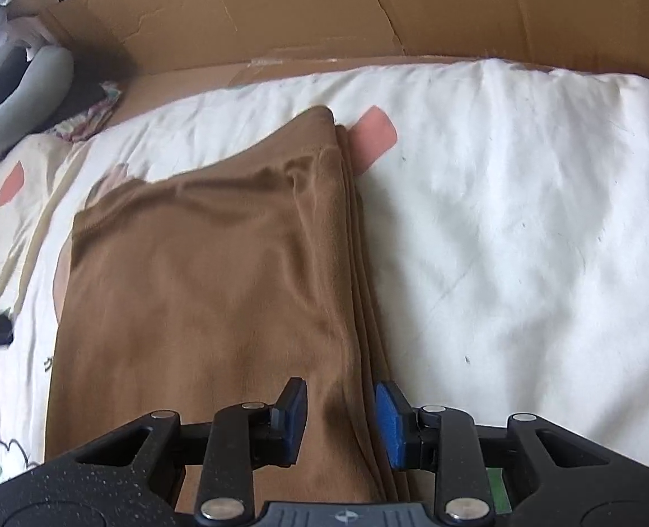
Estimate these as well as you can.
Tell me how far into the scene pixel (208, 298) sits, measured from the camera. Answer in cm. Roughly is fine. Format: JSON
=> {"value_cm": 25}
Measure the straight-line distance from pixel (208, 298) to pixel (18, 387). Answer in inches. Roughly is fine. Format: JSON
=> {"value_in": 11}
